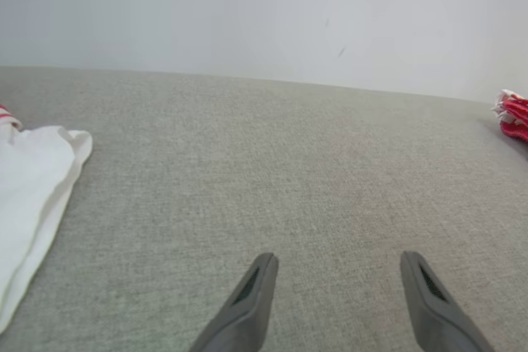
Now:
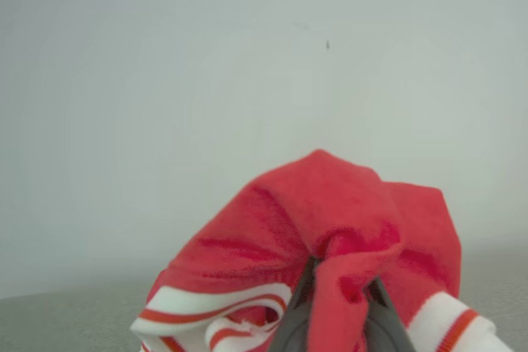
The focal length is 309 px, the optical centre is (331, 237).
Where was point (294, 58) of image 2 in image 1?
out of view
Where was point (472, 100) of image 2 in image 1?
out of view
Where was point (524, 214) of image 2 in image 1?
[466, 75]
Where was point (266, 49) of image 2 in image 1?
out of view
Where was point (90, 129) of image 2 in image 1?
out of view
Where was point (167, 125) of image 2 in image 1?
out of view
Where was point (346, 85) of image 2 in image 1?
out of view
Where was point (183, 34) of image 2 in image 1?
out of view
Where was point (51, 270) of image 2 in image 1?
out of view
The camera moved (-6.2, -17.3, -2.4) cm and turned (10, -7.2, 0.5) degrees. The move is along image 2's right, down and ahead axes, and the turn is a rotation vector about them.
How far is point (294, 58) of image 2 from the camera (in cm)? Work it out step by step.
In image 1: out of view, so can't triangulate
Depth: about 38.7 cm
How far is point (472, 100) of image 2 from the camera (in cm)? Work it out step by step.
In image 1: out of view, so can't triangulate
Depth: about 47.9 cm
